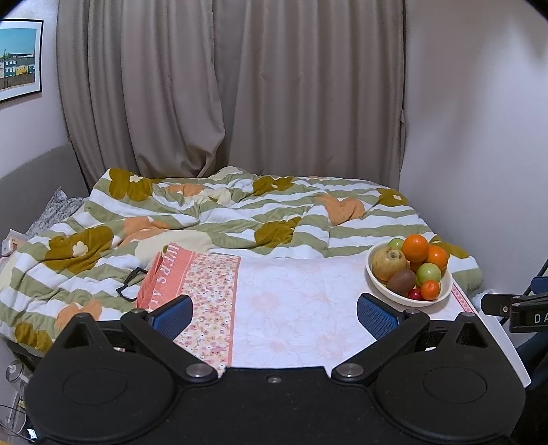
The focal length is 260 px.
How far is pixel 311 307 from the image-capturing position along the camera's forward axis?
0.44 metres

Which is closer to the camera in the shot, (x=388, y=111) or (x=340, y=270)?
(x=340, y=270)

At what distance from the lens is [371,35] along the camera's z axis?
1067mm

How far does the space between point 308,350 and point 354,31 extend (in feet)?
5.28

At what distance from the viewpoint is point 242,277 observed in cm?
50.9

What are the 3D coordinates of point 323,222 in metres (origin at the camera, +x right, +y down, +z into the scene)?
(0.187, -0.065, 0.985)

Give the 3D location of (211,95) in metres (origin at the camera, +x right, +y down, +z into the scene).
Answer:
(-0.339, -0.769, 1.186)

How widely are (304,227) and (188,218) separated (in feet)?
1.60

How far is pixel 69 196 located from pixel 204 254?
1281mm

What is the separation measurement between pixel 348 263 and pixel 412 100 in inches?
48.69

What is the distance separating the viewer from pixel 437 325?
3.38 inches

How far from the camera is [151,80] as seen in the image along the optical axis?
109.7 centimetres

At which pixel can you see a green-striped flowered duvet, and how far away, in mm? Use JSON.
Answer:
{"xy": [212, 212], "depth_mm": 1059}

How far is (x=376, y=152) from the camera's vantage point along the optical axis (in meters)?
1.53

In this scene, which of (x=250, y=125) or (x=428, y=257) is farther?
(x=250, y=125)

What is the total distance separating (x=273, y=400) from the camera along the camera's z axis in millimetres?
51

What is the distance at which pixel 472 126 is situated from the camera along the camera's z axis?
767mm
